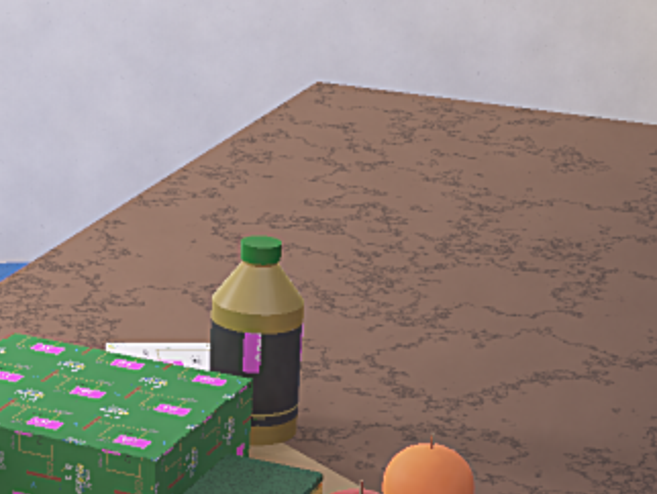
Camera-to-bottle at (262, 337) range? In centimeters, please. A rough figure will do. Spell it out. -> One hundred fifty-nine centimetres.
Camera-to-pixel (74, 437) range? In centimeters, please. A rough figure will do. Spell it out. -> One hundred forty-five centimetres.
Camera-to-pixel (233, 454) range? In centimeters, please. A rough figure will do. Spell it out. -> One hundred fifty-six centimetres.
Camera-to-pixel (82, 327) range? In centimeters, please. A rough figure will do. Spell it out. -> One hundred eighty-four centimetres.
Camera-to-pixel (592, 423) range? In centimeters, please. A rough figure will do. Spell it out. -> One hundred seventy-one centimetres.
